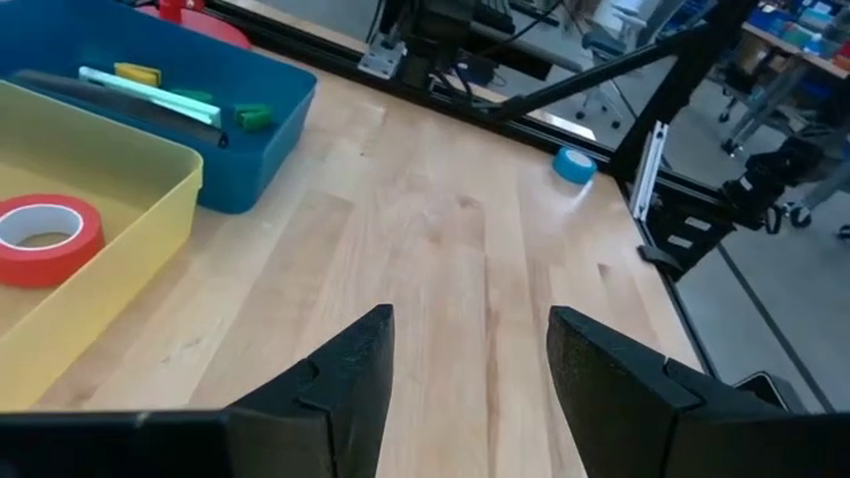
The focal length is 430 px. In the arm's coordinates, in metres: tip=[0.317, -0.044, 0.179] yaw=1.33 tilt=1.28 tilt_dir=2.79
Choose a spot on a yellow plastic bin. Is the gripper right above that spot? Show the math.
Yellow plastic bin: at (72, 153)
Where the gripper would land: below the image
Error right in the image ≈ -0.238 m
Error up in the image ≈ 0.215 m
Image right, in the arm's axes = (cos(yaw), sin(yaw)) = (cos(1.33), sin(1.33)) = (0.238, 0.971)
Image up, in the arm's axes = (-sin(yaw), cos(yaw)) = (-0.971, 0.238)
Move = error right · image right + error up · image up = -0.238 · (0.238, 0.971) + 0.215 · (-0.971, 0.238) = (-0.265, -0.180) m
New position = tip + move = (0.317, -0.044) + (-0.265, -0.180) = (0.052, -0.224) m
Distance to move = √((-0.265)² + (-0.180)²) = 0.320 m
Lined up (within 0.02 m)? 0.320 ≥ 0.02, so no
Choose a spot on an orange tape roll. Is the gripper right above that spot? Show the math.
Orange tape roll: at (36, 214)
Where the gripper would land: below the image
Error right in the image ≈ -0.224 m
Error up in the image ≈ 0.154 m
Image right, in the arm's axes = (cos(yaw), sin(yaw)) = (cos(1.33), sin(1.33)) = (0.238, 0.971)
Image up, in the arm's axes = (-sin(yaw), cos(yaw)) = (-0.971, 0.238)
Move = error right · image right + error up · image up = -0.224 · (0.238, 0.971) + 0.154 · (-0.971, 0.238) = (-0.203, -0.181) m
New position = tip + move = (0.317, -0.044) + (-0.203, -0.181) = (0.114, -0.225) m
Distance to move = √((-0.203)² + (-0.181)²) = 0.272 m
Lined up (within 0.02 m)? 0.272 ≥ 0.02, so no
